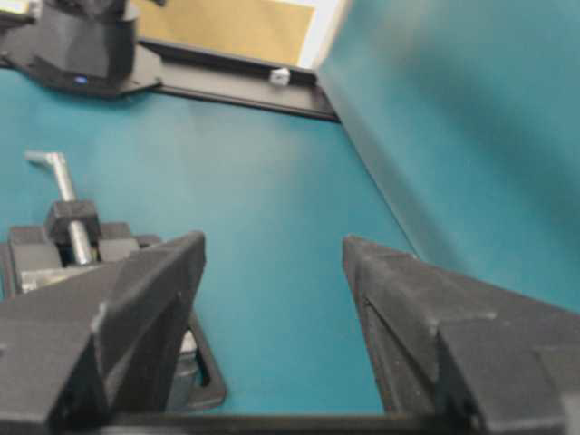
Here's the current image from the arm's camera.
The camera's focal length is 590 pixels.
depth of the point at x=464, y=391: 3.2 in
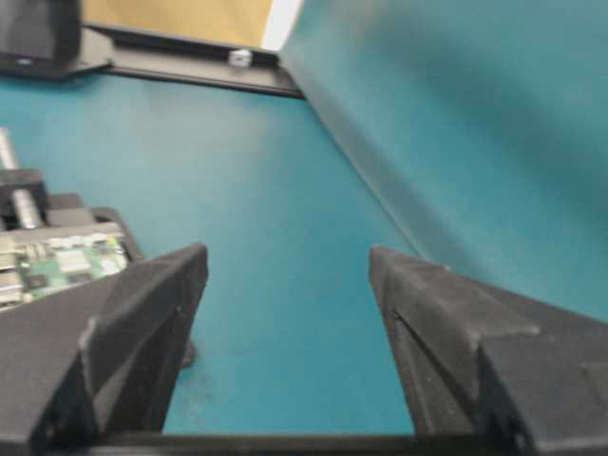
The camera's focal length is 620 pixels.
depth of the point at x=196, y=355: 17.2 in
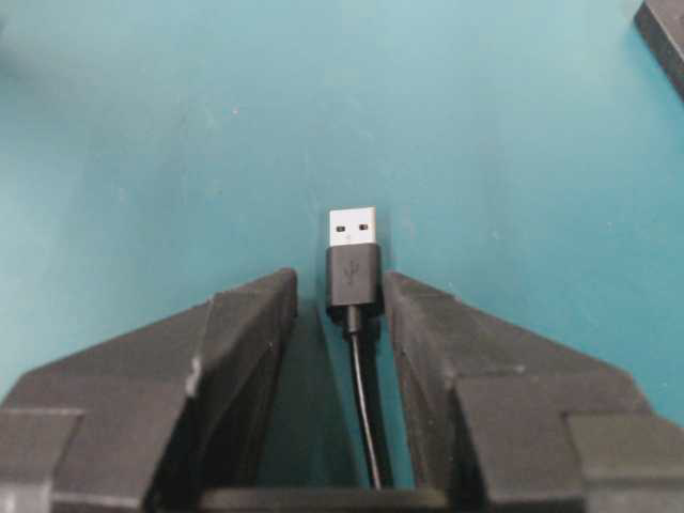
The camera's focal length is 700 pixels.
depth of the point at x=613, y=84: 8.4 in
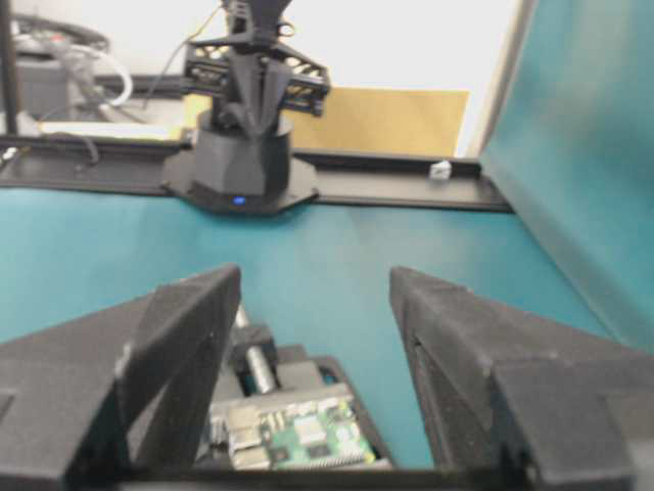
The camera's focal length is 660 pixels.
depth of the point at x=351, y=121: 52.9 in
